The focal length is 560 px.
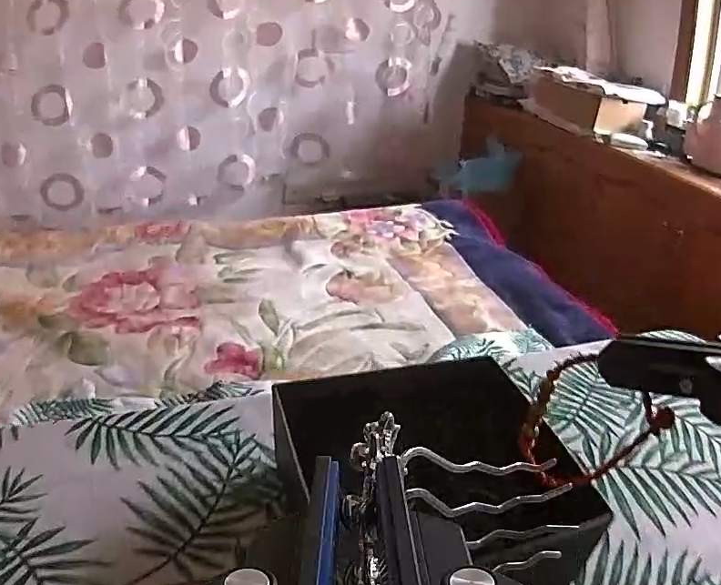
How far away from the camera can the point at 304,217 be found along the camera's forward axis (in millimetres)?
1440

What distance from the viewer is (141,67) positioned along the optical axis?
1.741 metres

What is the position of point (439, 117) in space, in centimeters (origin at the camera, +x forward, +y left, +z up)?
(222.0, -32.3, 72.3)

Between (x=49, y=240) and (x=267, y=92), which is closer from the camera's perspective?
(x=49, y=240)

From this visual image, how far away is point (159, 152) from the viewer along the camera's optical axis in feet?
6.242

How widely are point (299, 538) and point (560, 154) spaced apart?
188.8 centimetres

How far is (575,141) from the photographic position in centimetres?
170.3

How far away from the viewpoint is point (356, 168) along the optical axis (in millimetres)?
2194

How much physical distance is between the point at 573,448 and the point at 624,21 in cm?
212.3

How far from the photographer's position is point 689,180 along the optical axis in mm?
1320

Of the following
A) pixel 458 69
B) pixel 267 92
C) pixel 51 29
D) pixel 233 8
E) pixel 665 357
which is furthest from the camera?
pixel 458 69

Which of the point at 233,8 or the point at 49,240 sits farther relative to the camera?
the point at 233,8

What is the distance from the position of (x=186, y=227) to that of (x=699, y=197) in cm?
134.4

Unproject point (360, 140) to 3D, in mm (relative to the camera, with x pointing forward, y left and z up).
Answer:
(2145, 1, 597)

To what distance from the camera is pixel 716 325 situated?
4.198 feet

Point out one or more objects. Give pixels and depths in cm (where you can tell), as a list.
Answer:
- bracelet (551, 427)
- leaf-print sheet (39, 488): 26.9 cm
- black box (431, 415): 30.8 cm
- silver hair comb (364, 515)
- flowery quilt (177, 296): 106.1 cm

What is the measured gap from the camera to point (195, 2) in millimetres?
1706

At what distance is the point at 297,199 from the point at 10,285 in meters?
1.313
